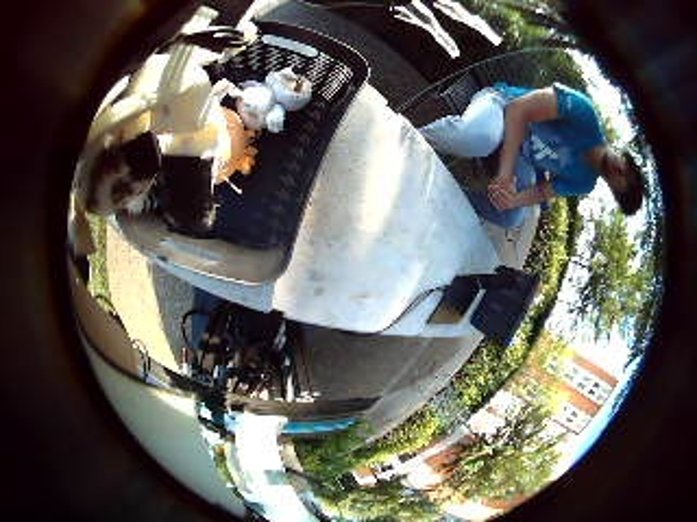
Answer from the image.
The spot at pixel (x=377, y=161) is 0.0 centimetres above the table.
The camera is 34.7 centimetres above the table.
